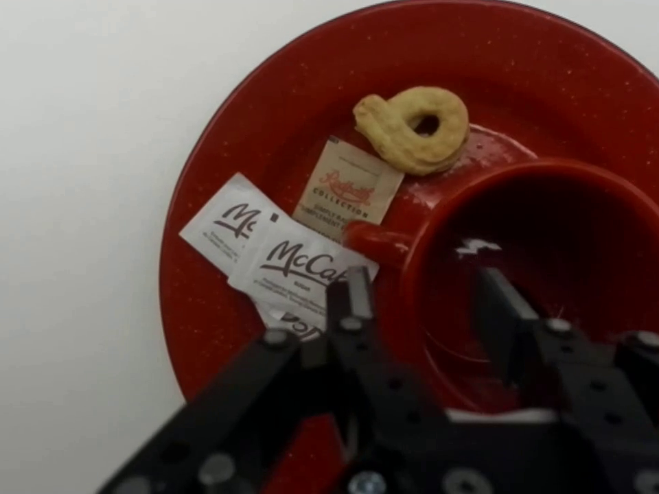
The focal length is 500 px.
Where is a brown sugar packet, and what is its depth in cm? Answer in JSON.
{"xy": [349, 184], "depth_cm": 24.6}
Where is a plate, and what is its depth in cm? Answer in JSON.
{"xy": [272, 114], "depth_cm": 24.6}
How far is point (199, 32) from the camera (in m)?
0.262
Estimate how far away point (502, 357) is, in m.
0.143
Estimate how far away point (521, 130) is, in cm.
23.7
